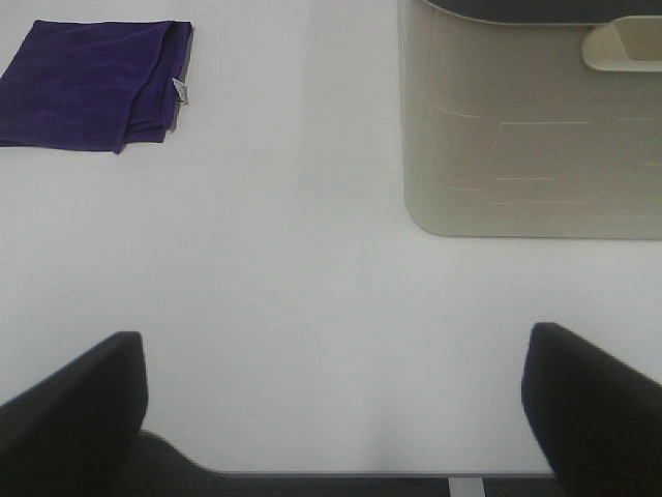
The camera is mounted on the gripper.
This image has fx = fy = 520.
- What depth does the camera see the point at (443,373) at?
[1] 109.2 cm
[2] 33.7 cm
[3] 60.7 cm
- 2
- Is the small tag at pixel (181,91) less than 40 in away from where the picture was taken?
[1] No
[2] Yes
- 2
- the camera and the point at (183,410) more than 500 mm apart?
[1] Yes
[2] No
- 2
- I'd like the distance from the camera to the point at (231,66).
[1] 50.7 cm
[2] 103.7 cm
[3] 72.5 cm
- 1
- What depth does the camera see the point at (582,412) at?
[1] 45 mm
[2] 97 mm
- 2
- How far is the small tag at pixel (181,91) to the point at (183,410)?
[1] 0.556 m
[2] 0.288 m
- 2
